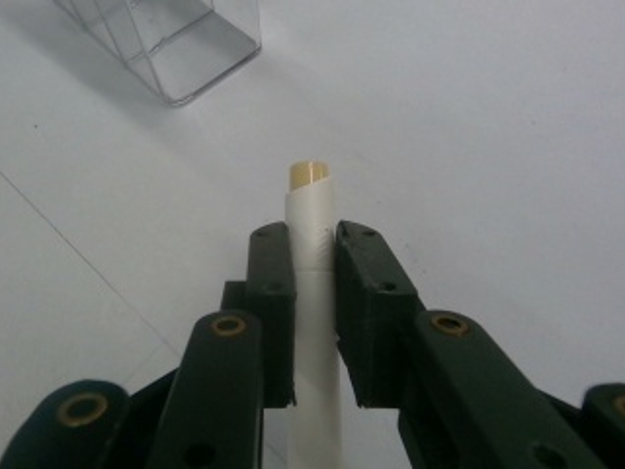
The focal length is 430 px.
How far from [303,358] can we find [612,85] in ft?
0.676

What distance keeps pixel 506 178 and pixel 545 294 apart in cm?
5.0

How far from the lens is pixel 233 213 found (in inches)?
6.79

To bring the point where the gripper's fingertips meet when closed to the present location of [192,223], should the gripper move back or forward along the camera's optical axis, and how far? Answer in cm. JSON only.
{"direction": "forward", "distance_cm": 5.7}

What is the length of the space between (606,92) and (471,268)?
0.113m

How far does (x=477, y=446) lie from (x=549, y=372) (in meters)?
0.118

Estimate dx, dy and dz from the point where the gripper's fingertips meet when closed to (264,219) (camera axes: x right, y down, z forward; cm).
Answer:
(-1.8, -1.2, 5.9)

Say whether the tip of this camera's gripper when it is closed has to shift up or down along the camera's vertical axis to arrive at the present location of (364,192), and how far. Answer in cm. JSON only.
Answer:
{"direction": "up", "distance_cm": 2.4}

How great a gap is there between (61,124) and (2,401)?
4.88 inches

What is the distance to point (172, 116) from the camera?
195 millimetres

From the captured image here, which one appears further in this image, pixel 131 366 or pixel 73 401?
pixel 131 366

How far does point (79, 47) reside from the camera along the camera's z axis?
214 mm

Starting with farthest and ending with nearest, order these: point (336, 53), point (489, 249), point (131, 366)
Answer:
point (336, 53), point (489, 249), point (131, 366)

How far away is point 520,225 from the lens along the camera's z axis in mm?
173

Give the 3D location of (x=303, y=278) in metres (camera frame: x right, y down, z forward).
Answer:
(-0.002, 0.009, 0.090)

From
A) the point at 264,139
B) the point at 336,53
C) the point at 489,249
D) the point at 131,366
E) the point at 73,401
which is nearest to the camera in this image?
the point at 73,401

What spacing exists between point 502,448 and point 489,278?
0.406ft

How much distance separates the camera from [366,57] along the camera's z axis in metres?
0.212

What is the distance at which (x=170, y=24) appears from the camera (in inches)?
7.64

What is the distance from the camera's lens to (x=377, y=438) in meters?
0.138

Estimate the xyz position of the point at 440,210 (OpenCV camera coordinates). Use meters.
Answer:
(0.051, -0.010, 0.175)

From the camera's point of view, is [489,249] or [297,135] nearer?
[489,249]

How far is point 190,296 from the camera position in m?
0.157

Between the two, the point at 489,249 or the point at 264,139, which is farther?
the point at 264,139

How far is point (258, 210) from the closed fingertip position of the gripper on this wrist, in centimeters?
6.6

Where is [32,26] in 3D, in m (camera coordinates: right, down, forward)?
(-0.156, -0.116, 0.221)

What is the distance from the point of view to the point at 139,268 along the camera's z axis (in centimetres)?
16.1
